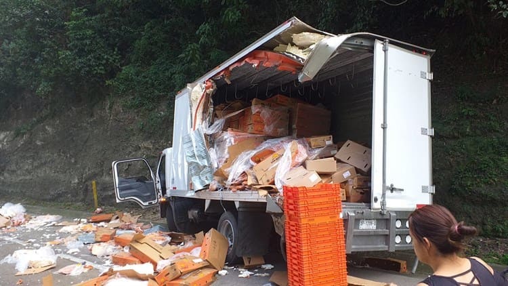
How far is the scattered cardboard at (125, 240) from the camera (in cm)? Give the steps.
Edge pixels: (113, 239), (134, 234)
Actual size: about 41.2 cm
Size in the image = sqrt((134 - 113)^2 + (239 - 234)^2) = 22 px
Focal length: about 390 px
Distance = focal length * actual size / size in the image = 390 * 41.2 / 22 = 730.4 cm
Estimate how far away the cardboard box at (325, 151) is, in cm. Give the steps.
Edge pixels: (311, 154), (337, 149)
Actual size: about 40.2 cm
Size in the image = sqrt((337 - 311)^2 + (154 - 149)^2) = 26 px
Distance = focal length * actual size / size in the image = 390 * 40.2 / 26 = 603.0 cm
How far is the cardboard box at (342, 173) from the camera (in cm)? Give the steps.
Edge pixels: (331, 174), (356, 174)
Actual size: about 31.6 cm
Size in the image = 356 - 331 = 25 px
Distance = focal length * actual size / size in the image = 390 * 31.6 / 25 = 493.0 cm
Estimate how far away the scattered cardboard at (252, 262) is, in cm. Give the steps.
Edge pixels: (243, 262), (265, 261)
Actual size: about 31.4 cm
Size in the image = sqrt((265 - 243)^2 + (262 - 261)^2) = 22 px
Distance = focal length * actual size / size in the image = 390 * 31.4 / 22 = 556.6 cm
